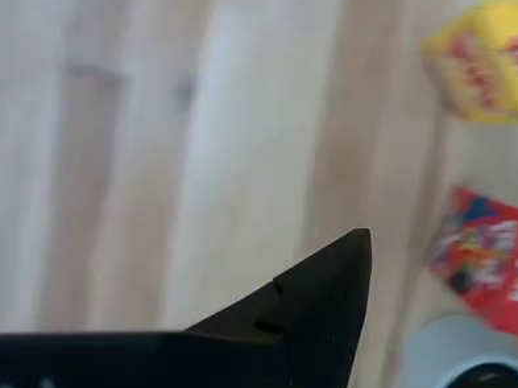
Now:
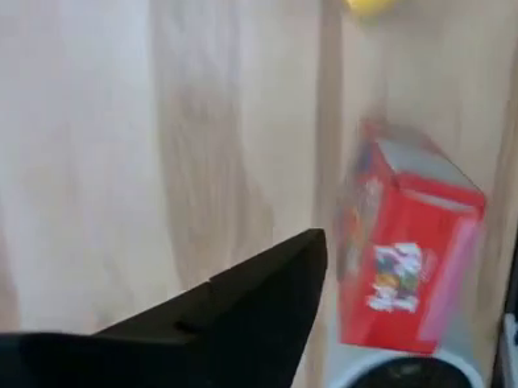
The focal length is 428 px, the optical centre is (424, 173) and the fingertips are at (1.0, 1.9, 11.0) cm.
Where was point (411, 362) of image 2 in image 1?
[488, 371]
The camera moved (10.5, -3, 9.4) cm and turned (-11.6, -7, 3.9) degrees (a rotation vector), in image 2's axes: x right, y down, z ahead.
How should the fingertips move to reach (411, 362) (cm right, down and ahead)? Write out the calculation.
Match in image 1: (488, 371)
Lens distortion: small
Corrected for the turn = (488, 371) rotated by (11.6, 7, -3.9) degrees = (547, 271)
Shift in x = 547 - 411 = 136 px
Pixels from centre = 547 - 424 = 123 px
Depth = (focal length * move right - pixels from centre * move ahead) / shift = (428 * 10.5 - 123 * 9.4) / 136 = (4494 - 1156.2) / 136 = 3337.8 / 136 = 24.5 cm
Right of the camera = (x - centre x) * depth / focal length = (411 - 424) * 24.5 / 428 = -0.7 cm
Down from the camera = (y - centre y) * depth / focal length = (362 - 173) * 24.5 / 428 = 10.8 cm
Offset = (right, down, depth) - fingertips = (-0.7, 10.8, 24.5) - (1.0, 1.9, 11.0) = (-1.7, 8.9, 13.5) cm
If I closed now, would that point be between the fingertips? no
